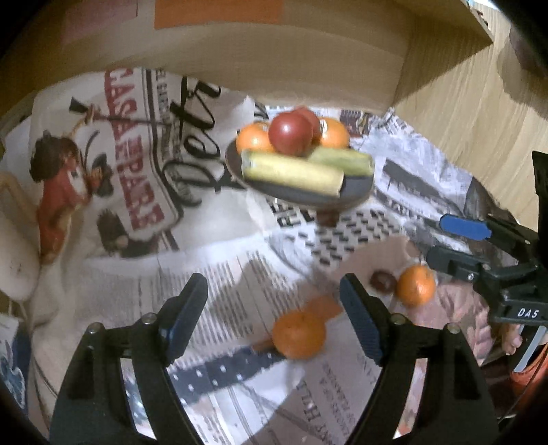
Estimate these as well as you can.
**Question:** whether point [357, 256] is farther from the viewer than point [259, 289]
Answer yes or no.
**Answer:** yes

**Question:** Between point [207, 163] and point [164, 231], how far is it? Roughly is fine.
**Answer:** approximately 0.12m

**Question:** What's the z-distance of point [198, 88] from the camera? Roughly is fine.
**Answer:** approximately 0.22m

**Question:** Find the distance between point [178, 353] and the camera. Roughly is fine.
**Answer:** approximately 0.06m

